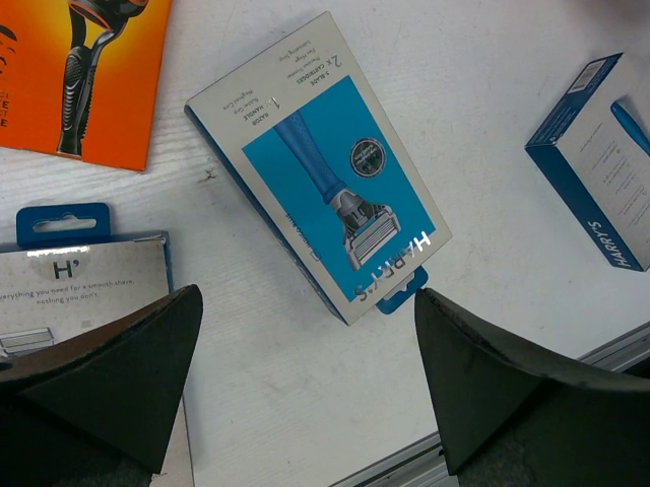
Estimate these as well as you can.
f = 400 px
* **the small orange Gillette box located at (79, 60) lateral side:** left
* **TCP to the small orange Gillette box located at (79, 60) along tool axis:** 141 millimeters
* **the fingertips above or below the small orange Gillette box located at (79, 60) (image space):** below
